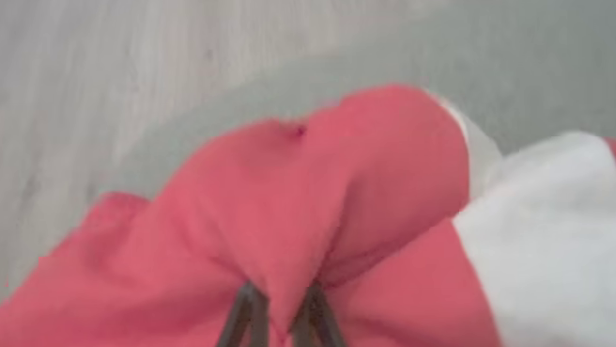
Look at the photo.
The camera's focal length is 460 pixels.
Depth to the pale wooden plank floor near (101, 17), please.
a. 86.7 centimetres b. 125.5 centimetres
b. 125.5 centimetres

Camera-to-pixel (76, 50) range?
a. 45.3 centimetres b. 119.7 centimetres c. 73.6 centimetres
b. 119.7 centimetres

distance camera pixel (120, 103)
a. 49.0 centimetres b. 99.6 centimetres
b. 99.6 centimetres

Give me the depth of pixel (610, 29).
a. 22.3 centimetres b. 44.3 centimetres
a. 22.3 centimetres

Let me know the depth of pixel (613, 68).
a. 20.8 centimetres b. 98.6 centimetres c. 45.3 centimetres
a. 20.8 centimetres

